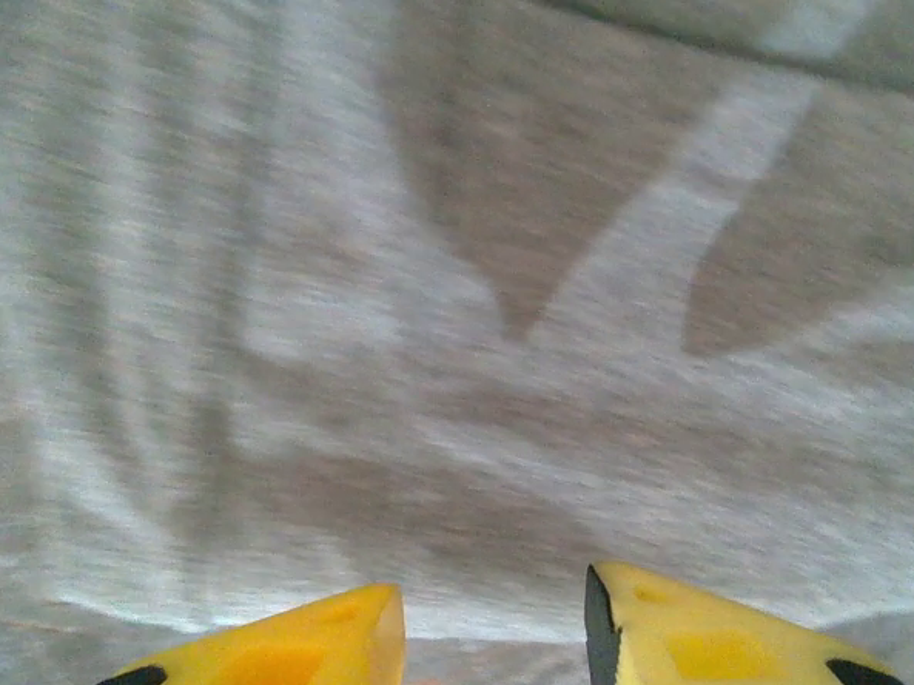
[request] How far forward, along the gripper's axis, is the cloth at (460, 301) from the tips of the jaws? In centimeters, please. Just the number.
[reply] 6
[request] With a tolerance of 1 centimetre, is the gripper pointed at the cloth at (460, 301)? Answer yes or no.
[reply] no
